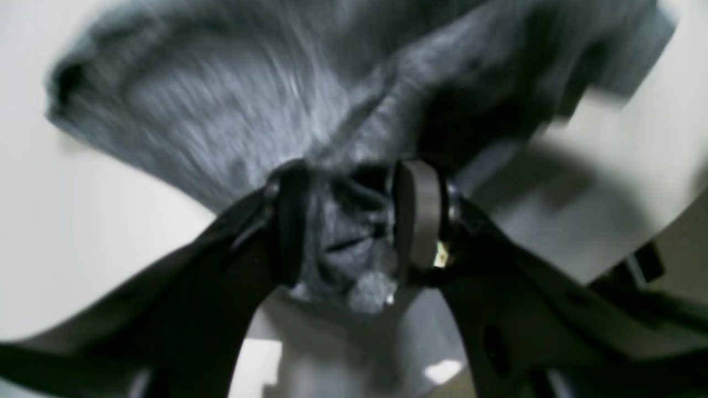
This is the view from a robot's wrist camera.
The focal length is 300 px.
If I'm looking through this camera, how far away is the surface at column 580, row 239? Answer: approx. 12.1 cm
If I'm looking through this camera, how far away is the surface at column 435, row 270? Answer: approx. 9.0 cm
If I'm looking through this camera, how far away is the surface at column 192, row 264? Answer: approx. 6.7 cm
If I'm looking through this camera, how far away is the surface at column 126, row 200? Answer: approx. 15.5 cm
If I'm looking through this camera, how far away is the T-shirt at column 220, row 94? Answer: approx. 13.4 cm
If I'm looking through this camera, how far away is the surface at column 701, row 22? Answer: approx. 11.8 cm
